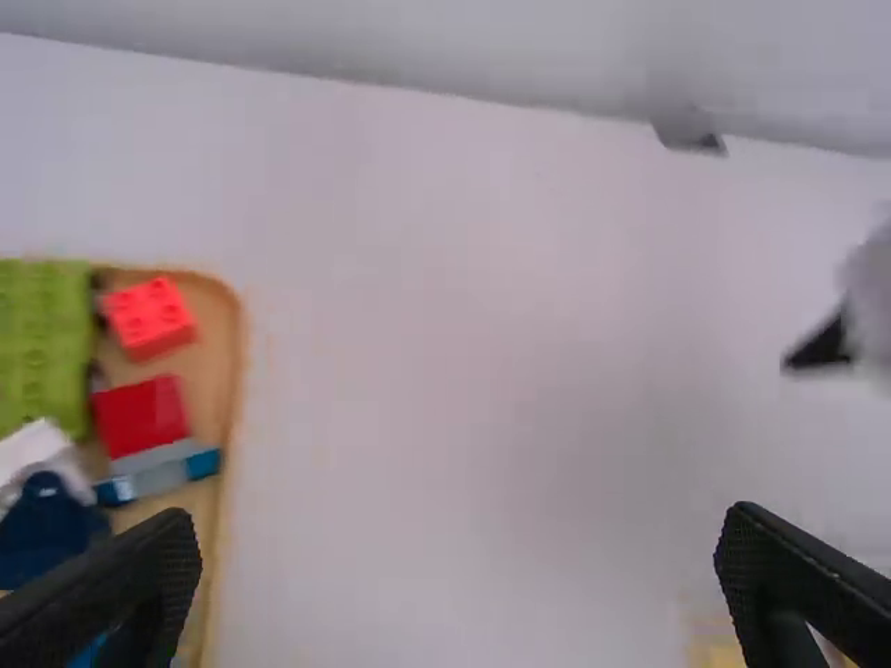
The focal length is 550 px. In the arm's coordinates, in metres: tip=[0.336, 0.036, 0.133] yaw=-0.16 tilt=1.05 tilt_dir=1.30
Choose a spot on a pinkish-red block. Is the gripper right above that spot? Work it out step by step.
Pinkish-red block: pixel (153, 323)
Going straight down, the gripper lands at: (386, 632)
Offset right in the image ≈ -0.123 m
Offset up in the image ≈ 0.126 m
Image right, in the arm's axes = (cos(yaw), sin(yaw)) = (cos(-0.16), sin(-0.16)) = (0.987, -0.159)
Image up, in the arm's axes = (-sin(yaw), cos(yaw)) = (0.159, 0.987)
Move = offset right × image right + offset up × image up = -0.123 × (0.987, -0.159) + 0.126 × (0.159, 0.987) = (-0.101, 0.144) m
New position = tip + move = (0.336, 0.036) + (-0.101, 0.144) = (0.235, 0.180) m
Distance to move = √((-0.101)² + 0.144²) = 0.176 m
Lined up (within 0.02 m)? 0.176 ≥ 0.02, so no
